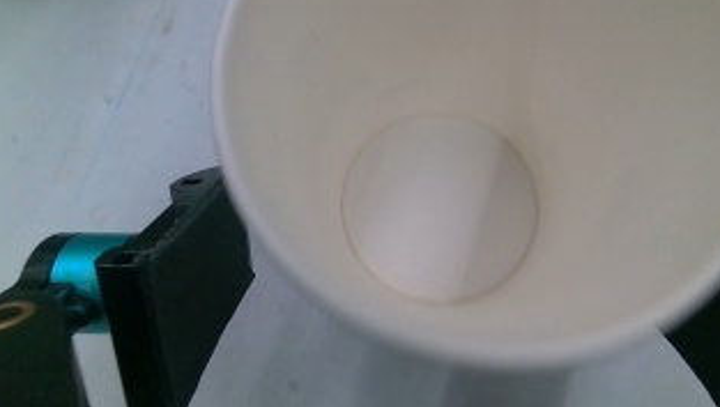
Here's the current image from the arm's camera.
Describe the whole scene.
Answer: A plain, pale cup is seen from above, with its open top facing the camera and its round bottom visible. Black mechanical parts with a shiny teal piece are at the lower left. The surface behind them is light-coloured with a few faint marks.
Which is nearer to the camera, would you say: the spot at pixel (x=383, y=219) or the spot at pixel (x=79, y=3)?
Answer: spot at pixel (x=383, y=219)
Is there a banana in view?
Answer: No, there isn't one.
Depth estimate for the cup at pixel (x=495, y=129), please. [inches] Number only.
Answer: 5.6
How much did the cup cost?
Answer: The photo can't show what the cup cost.
